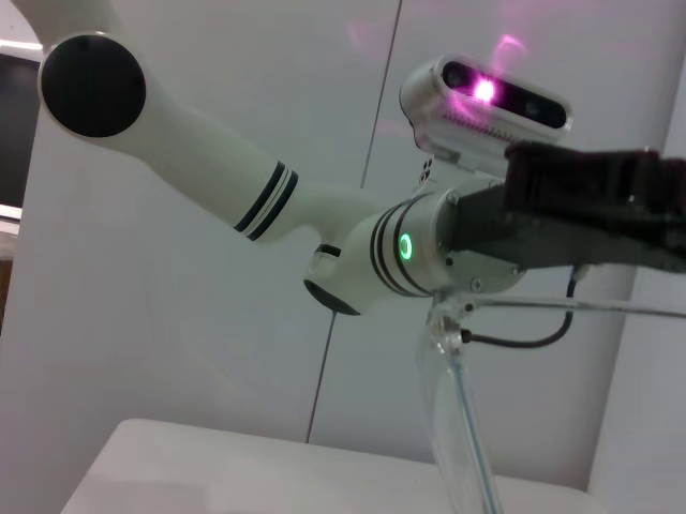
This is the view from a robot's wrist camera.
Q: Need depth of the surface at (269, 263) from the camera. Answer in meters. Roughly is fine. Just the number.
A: 0.80
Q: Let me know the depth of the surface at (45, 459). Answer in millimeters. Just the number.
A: 803
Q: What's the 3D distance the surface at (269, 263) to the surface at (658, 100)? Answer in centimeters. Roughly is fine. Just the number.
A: 53
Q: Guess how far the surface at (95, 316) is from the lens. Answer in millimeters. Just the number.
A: 791
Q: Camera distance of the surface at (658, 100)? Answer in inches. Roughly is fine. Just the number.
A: 32
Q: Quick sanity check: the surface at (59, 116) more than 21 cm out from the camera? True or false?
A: True.
